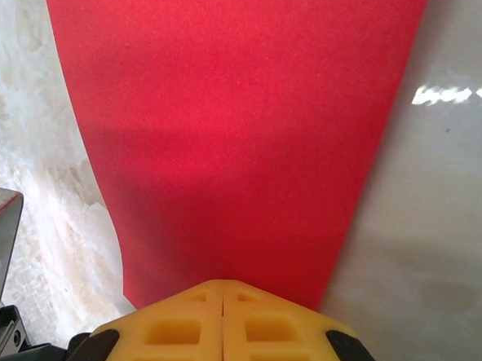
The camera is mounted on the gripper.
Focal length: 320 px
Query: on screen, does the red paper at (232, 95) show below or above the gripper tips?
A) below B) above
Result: B
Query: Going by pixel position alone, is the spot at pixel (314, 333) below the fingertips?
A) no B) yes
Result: B
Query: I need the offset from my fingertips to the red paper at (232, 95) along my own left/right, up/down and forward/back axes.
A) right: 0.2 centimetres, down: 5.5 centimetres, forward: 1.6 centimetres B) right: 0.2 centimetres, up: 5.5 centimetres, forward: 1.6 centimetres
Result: B
